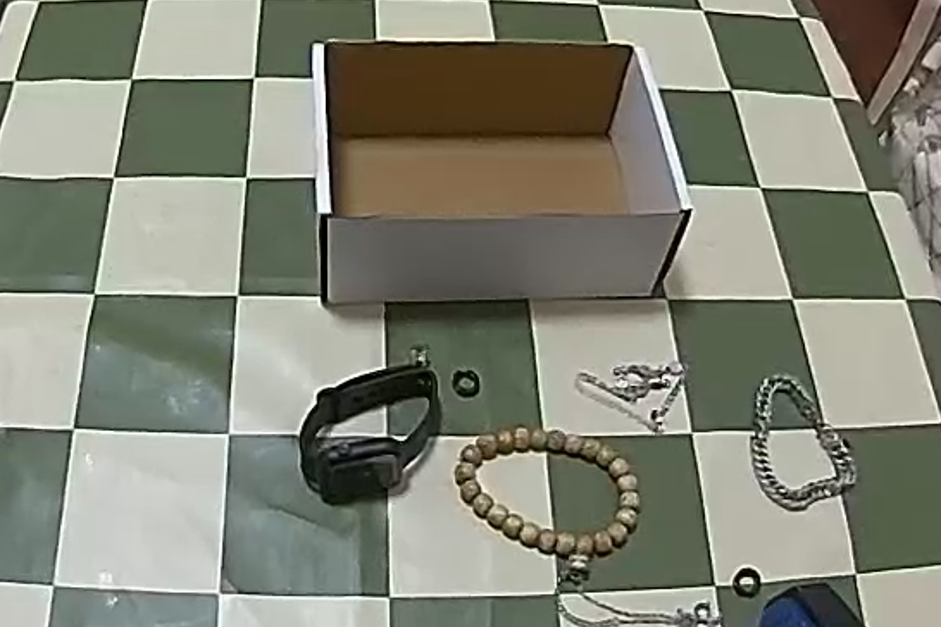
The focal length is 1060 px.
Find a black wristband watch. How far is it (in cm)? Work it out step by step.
Position in the image: (359, 469)
Opposite edges: (359, 377), (383, 497)
Size in the image = √((383 − 359)² + (497 − 377)²) = 122 px
Actual size ≈ 5.8 cm
Distance from the camera = focal length × actual size ÷ size in the image = 1060 × 5.8 ÷ 122 = 50.4 cm
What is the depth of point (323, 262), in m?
0.515
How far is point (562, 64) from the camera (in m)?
0.565
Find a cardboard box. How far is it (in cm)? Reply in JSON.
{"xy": [474, 166], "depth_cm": 59.2}
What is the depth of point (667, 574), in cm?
45.2
